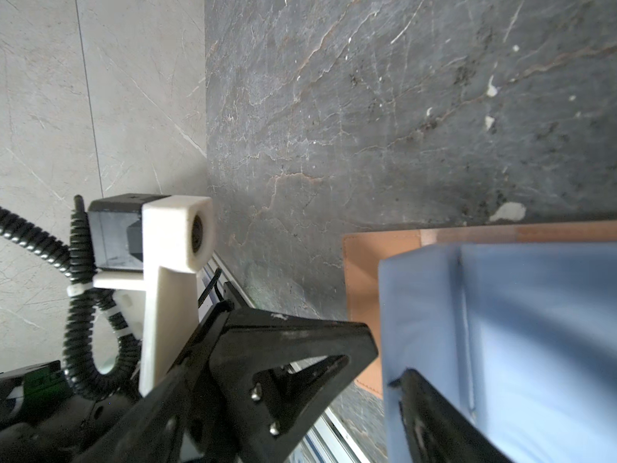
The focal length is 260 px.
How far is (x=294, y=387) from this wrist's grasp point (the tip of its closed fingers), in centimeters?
6.6

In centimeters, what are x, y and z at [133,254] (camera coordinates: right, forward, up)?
(-7.5, 10.8, -0.9)

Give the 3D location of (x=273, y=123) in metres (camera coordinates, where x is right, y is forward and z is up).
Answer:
(-0.038, 0.273, 0.107)

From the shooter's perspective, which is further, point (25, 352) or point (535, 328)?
point (25, 352)

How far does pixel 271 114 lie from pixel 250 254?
0.562 ft

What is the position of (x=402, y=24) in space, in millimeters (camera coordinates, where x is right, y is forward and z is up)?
(52, 148, 109)

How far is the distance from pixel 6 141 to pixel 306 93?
513mm

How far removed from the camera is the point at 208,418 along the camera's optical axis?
0.355 feet

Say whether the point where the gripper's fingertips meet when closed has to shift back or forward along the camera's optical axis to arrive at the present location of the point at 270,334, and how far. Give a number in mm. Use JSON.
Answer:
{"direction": "forward", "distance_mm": 36}

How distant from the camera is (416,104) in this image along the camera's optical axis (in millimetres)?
146

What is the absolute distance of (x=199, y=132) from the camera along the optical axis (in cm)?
54.9

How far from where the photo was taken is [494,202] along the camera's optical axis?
0.12 meters

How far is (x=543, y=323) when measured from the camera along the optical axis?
108 mm

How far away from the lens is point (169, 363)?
0.417 feet

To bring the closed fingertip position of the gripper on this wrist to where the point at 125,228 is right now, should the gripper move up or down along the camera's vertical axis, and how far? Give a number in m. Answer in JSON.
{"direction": "up", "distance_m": 0.052}

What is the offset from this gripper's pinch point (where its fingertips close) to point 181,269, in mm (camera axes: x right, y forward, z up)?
(-50, 17, 35)

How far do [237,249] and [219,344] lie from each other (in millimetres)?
279

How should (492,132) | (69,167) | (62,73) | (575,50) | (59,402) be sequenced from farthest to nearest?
(69,167) → (62,73) → (59,402) → (492,132) → (575,50)

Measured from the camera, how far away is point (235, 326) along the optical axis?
0.461 ft

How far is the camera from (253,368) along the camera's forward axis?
12.1 centimetres

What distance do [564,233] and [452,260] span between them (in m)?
0.04

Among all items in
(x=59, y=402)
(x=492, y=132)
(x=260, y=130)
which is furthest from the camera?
(x=260, y=130)

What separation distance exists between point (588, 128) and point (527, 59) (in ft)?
0.11

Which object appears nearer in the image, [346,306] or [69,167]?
[346,306]

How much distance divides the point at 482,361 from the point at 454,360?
0.01 meters

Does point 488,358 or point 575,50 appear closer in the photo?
point 575,50

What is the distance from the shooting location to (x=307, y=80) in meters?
0.22
